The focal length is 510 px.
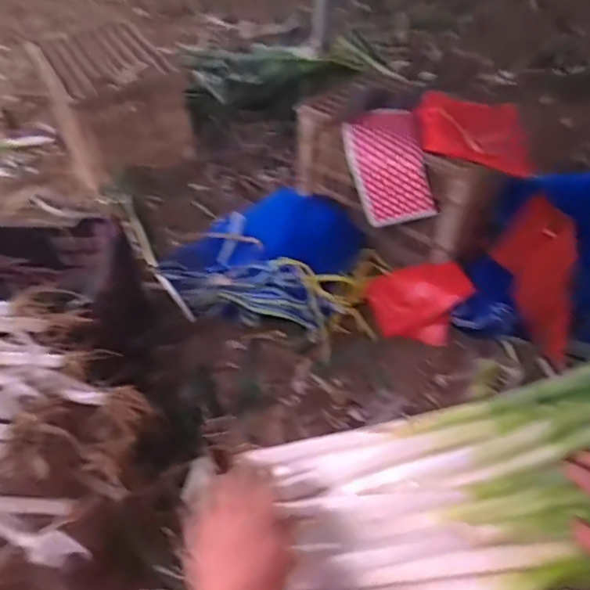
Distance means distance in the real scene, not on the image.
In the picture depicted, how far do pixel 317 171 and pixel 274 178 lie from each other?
0.234m

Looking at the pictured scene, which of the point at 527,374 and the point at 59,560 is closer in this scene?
the point at 59,560

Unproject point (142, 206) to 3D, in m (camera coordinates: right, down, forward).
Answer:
(-0.451, -0.262, 1.517)

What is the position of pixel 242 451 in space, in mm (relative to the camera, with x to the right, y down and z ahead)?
(-68, 202, 663)

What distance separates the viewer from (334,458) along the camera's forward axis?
0.656 m

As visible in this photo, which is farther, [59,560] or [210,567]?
[59,560]

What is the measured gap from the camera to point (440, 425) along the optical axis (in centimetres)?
64.1

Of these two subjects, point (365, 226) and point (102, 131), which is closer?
point (365, 226)

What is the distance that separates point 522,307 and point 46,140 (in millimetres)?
1604

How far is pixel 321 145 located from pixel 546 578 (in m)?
1.066

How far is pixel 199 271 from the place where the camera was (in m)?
1.241

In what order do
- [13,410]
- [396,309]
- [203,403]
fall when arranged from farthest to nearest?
[396,309]
[203,403]
[13,410]

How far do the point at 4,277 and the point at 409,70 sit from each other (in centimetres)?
205.6

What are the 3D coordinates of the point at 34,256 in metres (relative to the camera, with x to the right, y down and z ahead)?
(-0.558, -0.083, 1.101)

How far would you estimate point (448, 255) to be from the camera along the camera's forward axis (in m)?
1.238

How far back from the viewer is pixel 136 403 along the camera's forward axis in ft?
2.524

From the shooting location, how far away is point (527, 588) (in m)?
0.528

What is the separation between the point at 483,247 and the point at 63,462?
989 mm

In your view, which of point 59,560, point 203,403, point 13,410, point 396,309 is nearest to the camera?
point 59,560

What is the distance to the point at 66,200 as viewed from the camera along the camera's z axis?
5.057ft

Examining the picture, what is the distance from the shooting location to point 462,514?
1.903 ft

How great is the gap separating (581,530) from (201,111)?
182.4 centimetres

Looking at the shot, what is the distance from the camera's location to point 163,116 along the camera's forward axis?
1.464 meters
